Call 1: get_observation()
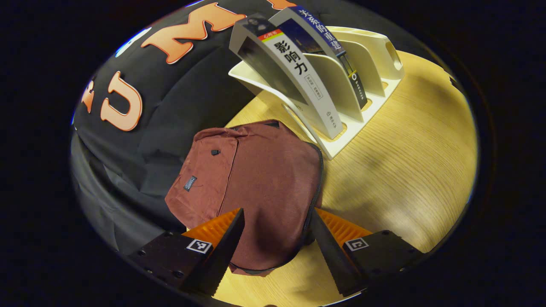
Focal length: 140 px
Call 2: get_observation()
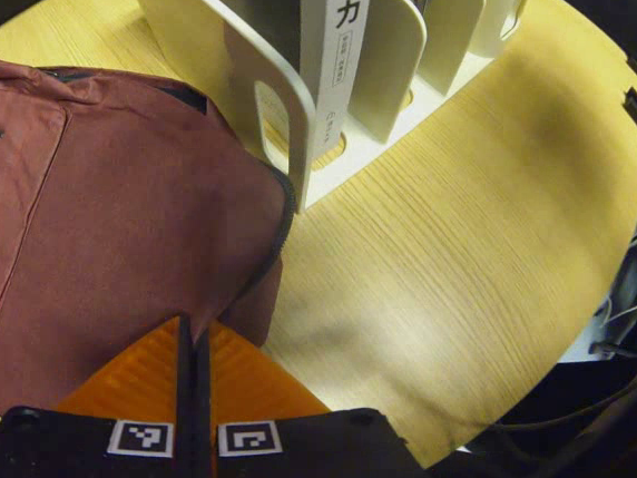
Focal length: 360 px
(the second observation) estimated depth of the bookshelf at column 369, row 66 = 8.3 inches
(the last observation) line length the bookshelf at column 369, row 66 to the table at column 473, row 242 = 6.1 inches
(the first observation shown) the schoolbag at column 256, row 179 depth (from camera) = 8.4 inches
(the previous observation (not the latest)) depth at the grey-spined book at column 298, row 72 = 5.2 inches
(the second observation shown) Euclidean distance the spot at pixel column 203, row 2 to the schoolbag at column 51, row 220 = 7.0 inches
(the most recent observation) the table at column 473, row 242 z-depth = 9.8 inches
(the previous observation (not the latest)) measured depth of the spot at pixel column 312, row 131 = 6.1 inches
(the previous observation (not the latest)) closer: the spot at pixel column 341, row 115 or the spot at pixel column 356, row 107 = the spot at pixel column 356, row 107
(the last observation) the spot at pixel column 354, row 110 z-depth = 10.4 inches
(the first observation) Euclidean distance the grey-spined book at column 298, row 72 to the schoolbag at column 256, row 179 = 7.3 inches
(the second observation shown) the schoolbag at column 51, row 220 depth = 7.1 inches
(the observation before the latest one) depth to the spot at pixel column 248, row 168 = 9.1 inches
